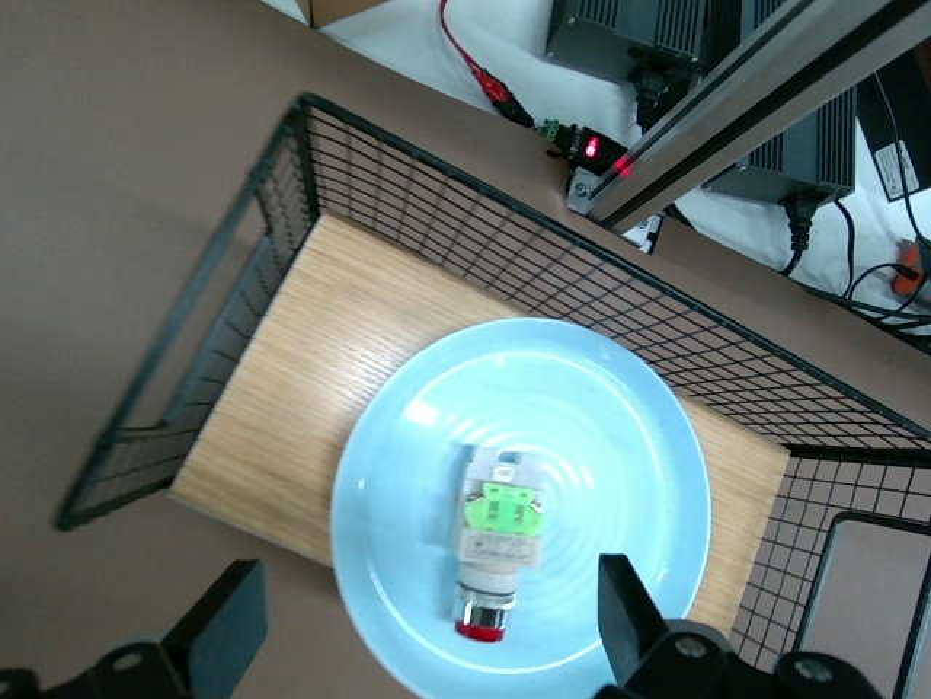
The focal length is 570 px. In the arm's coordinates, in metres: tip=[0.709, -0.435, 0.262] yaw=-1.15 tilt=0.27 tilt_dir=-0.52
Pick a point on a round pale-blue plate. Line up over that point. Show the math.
Round pale-blue plate: at (406, 452)
Where the gripper would land: (401, 502)
Error right in the image ≈ 0.003 m
Error up in the image ≈ 0.024 m
Image right, in the arm's axes = (cos(yaw), sin(yaw)) = (cos(-1.15), sin(-1.15)) = (0.408, -0.913)
Image up, in the arm's axes = (-sin(yaw), cos(yaw)) = (0.913, 0.408)
Move = error right · image right + error up · image up = 0.003 · (0.408, -0.913) + 0.024 · (0.913, 0.408) = (0.023, 0.007) m
New position = tip + move = (0.709, -0.435) + (0.023, 0.007) = (0.732, -0.428) m
Distance to move = √(0.023² + 0.007²) = 0.024 m
Already lined up (within 0.02 m)? 0.024 ≥ 0.02, so no
